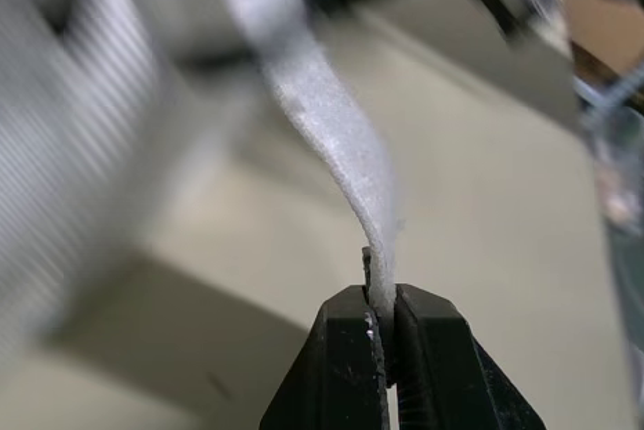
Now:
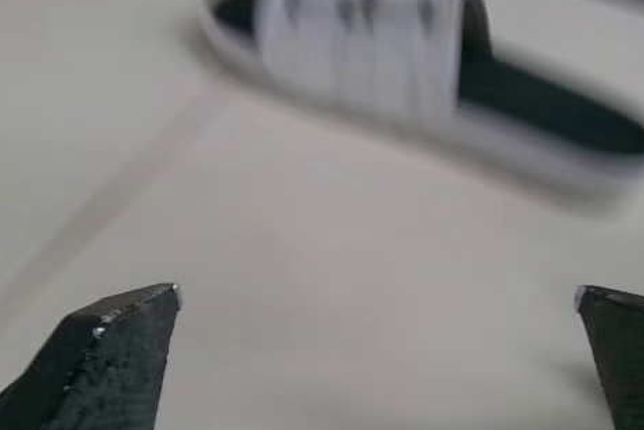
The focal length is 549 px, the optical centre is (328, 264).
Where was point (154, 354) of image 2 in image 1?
on the gripper
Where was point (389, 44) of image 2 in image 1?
out of view
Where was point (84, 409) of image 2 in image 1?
on the gripper
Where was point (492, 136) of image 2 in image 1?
out of view
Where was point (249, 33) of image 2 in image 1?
out of view
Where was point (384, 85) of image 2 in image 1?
out of view
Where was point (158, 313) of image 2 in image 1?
on the gripper
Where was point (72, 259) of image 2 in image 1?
out of view
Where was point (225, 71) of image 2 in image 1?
out of view
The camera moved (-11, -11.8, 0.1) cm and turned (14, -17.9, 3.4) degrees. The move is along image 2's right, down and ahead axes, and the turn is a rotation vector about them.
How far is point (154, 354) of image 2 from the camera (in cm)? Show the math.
Same point in image 1: it moves with the camera, so can't triangulate
Depth ≈ 9.0 cm
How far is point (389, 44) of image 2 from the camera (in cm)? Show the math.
Same point in image 1: out of view, so can't triangulate
Depth ≈ 28.4 cm
